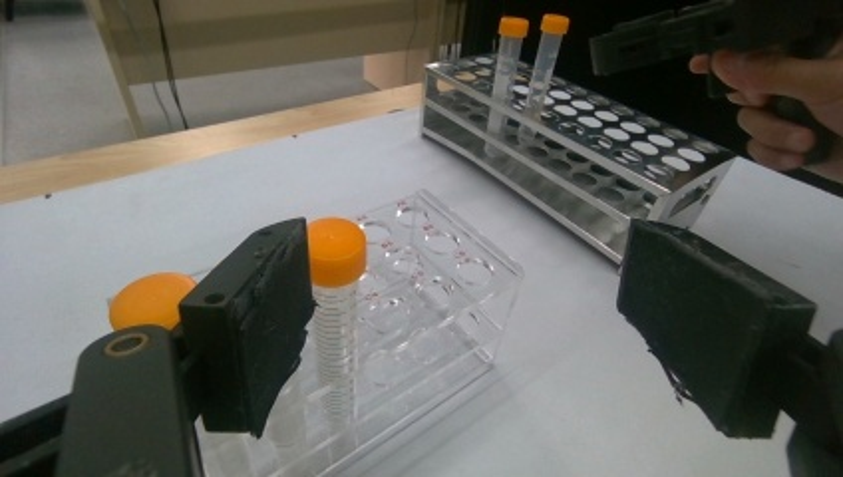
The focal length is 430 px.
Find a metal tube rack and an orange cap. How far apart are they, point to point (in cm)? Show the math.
Metal tube rack: pixel (609, 167), depth ≈ 28.8 cm
Orange cap: pixel (335, 233), depth ≈ 13.2 cm
Difference in the image plane ≈ 15.9 cm
Depth difference = 28.8 - 13.2 = 15.6 cm
Distance = sqrt(difference in the image plane^2 + depth difference^2) = sqrt(15.9^2 + 15.6^2) = 22.3 cm
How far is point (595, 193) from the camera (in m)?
0.304
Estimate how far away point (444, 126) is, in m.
0.419
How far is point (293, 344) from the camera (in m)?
0.084
